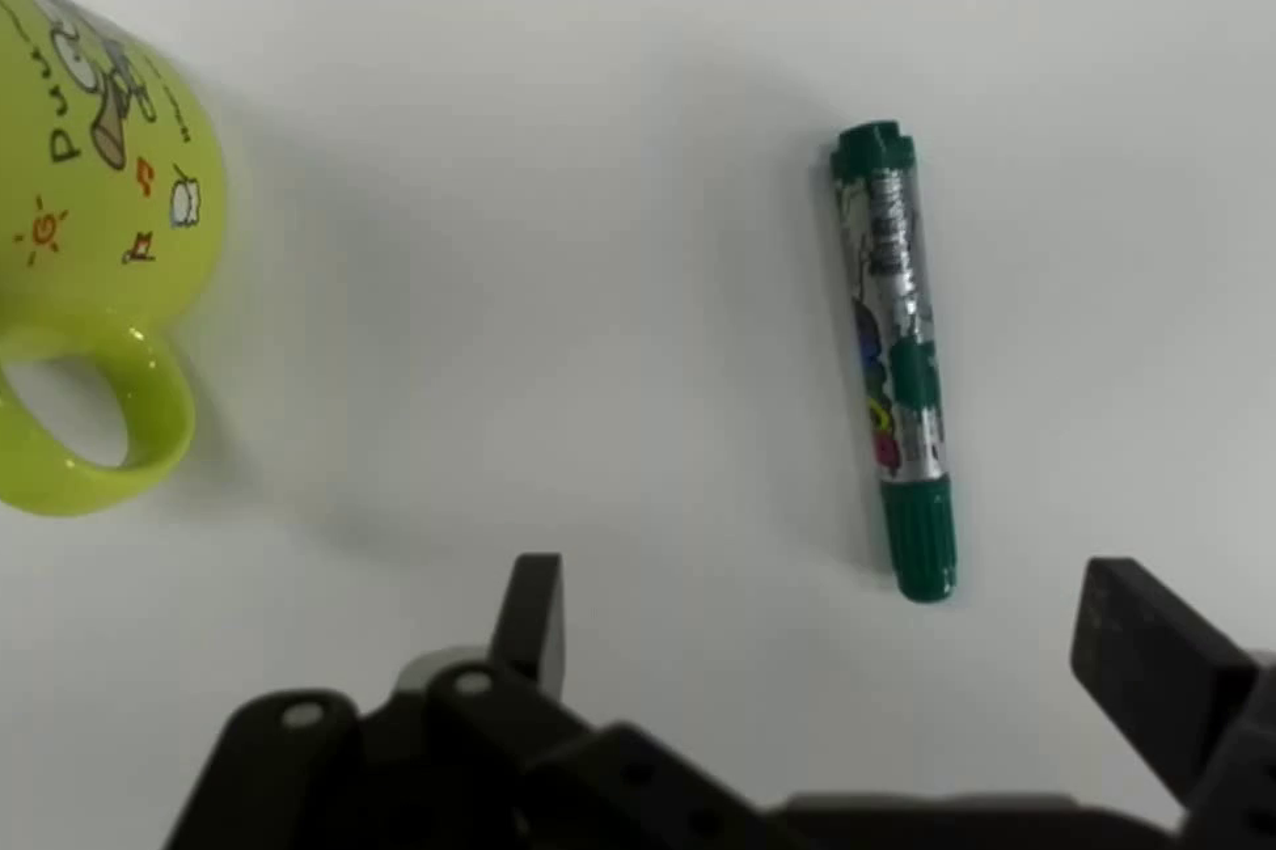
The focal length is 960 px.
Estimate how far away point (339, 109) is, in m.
0.23
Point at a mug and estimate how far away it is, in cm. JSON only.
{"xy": [89, 223], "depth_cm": 17.6}
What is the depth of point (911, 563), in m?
0.25
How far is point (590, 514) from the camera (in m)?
0.26
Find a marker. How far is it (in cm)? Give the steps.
Position in the image: (896, 329)
Edges: (867, 123), (919, 602)
Size in pixels = √((919 − 867)² + (602 − 123)²) = 482 px
Physical size ≈ 12.0 cm
Distance from the camera = focal length × physical size ÷ size in pixels = 960 × 12.0 ÷ 482 = 23.9 cm
